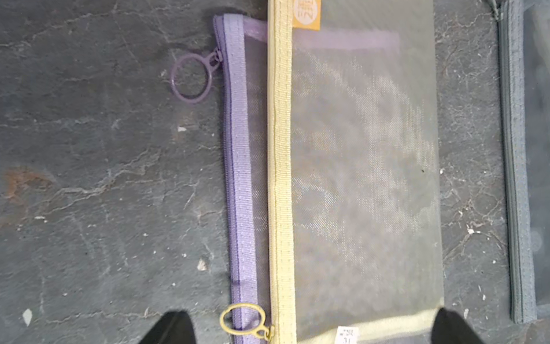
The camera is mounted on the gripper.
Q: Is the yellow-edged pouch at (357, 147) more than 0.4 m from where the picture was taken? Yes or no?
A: no
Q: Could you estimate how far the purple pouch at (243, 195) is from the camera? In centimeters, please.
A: 21.7 cm
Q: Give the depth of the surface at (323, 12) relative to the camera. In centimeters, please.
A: 23.0 cm
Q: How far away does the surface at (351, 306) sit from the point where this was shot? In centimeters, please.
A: 23.9 cm
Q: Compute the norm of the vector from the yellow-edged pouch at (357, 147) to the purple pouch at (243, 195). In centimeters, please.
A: 7.9 cm
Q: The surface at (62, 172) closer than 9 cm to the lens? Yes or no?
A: no
